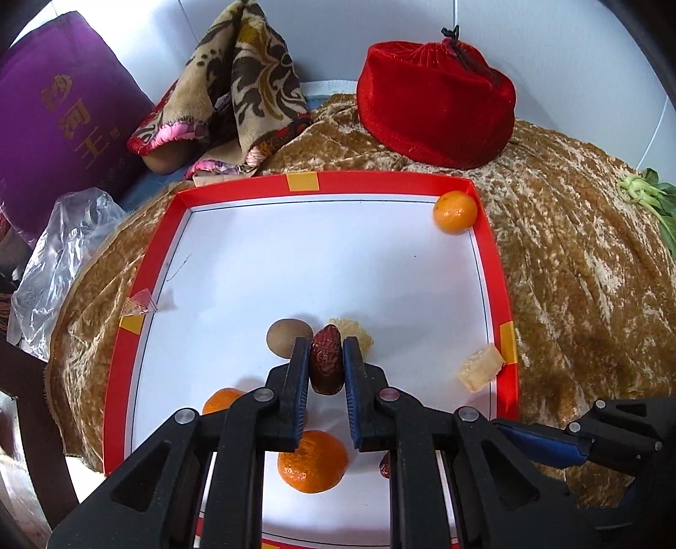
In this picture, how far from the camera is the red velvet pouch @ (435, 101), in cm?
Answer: Close to 16.3cm.
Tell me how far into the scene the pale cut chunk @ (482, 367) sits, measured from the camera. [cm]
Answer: That's 11.4cm.
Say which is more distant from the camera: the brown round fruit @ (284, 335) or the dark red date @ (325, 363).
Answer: My answer is the brown round fruit.
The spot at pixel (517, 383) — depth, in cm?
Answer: It's roughly 10.3cm from the lens.
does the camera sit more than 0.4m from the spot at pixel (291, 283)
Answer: no
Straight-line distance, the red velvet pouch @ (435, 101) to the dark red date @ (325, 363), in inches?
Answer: My estimate is 8.2in.
